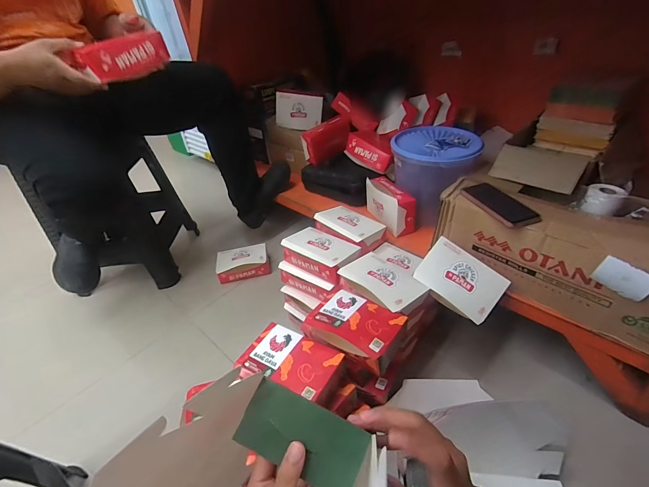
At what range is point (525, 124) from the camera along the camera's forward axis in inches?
40.58

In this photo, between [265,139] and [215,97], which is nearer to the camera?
[215,97]

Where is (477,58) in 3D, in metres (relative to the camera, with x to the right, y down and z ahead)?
(0.529, -0.638, 1.133)

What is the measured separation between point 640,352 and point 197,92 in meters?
1.268

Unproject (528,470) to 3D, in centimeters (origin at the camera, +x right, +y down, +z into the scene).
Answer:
(39.6, 44.2, 62.4)

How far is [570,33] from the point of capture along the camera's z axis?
892 millimetres

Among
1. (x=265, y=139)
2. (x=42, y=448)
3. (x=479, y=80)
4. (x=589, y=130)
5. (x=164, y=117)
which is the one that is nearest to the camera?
(x=42, y=448)

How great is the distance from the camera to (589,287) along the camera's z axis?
620mm

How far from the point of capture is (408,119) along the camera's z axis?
1.037m

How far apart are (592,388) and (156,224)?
1286 millimetres

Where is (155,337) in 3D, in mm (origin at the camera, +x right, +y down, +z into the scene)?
(-543, 304, 1055)

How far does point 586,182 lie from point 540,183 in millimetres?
98

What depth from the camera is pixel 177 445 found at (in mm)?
261

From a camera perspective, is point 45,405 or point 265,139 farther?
point 265,139

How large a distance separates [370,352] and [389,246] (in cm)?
38.9

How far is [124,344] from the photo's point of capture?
3.350ft

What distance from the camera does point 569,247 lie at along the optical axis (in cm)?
61.5

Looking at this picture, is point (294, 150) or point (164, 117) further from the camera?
point (294, 150)

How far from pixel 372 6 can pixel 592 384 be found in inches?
57.64

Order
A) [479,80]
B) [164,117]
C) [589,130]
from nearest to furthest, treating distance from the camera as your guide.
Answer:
[589,130] < [164,117] < [479,80]

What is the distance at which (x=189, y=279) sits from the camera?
46.50 inches

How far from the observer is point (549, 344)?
0.759 meters

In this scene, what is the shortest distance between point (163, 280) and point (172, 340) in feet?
0.698
